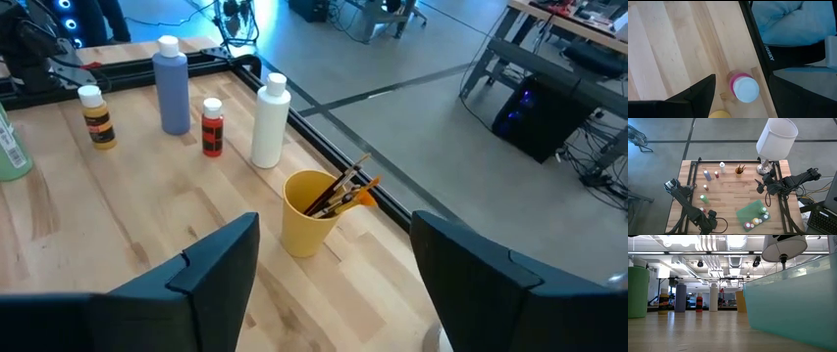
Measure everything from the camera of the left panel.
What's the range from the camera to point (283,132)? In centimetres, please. 51.0 cm.
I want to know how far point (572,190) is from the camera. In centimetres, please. 220.3 cm.
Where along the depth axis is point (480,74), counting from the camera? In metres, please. 2.743 m.
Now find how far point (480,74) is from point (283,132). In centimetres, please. 280.4 cm.
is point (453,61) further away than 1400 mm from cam Yes.
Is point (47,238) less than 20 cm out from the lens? No.
